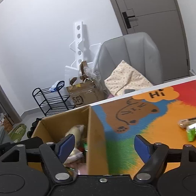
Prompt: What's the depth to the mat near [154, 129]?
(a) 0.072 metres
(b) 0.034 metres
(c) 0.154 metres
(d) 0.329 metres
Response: (d)

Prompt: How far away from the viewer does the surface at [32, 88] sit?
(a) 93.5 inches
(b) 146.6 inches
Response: (a)

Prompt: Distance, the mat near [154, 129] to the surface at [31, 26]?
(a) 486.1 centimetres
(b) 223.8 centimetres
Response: (b)

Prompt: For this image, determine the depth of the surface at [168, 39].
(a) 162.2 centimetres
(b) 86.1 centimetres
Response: (a)

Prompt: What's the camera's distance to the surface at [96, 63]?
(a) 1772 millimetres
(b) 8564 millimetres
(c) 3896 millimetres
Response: (a)

